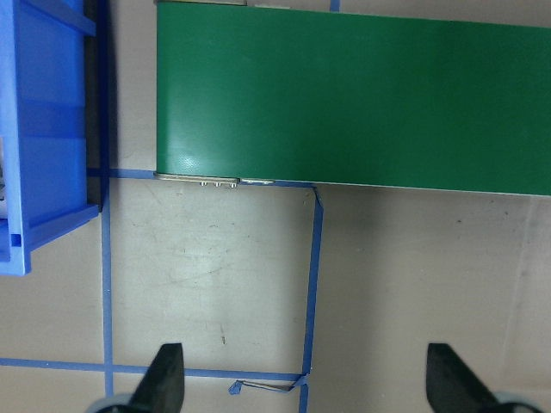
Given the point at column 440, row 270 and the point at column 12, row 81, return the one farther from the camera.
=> the point at column 440, row 270
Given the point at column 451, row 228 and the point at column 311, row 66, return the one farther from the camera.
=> the point at column 451, row 228
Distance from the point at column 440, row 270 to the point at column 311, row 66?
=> 10.9 inches
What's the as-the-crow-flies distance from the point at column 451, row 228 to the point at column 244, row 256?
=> 9.4 inches
